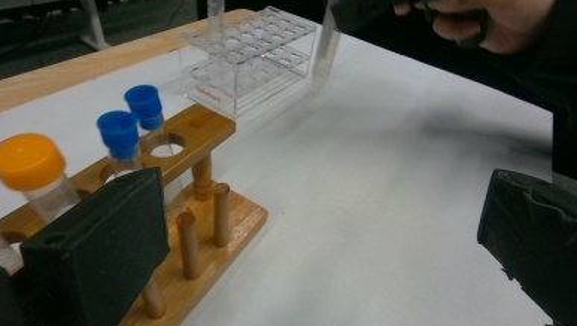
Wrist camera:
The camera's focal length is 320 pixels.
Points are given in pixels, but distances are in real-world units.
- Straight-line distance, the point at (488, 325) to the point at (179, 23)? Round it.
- About 90 inches apart.
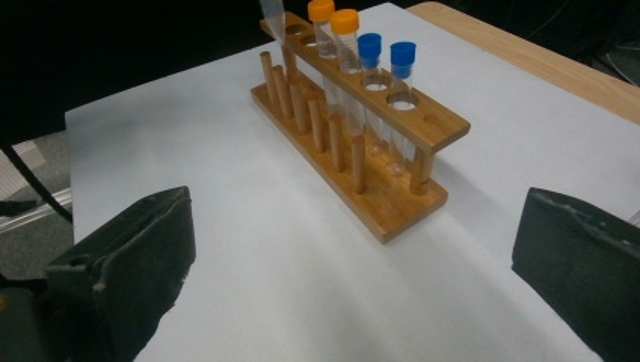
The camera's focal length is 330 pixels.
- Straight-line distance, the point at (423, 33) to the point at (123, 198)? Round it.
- About 17 inches apart.
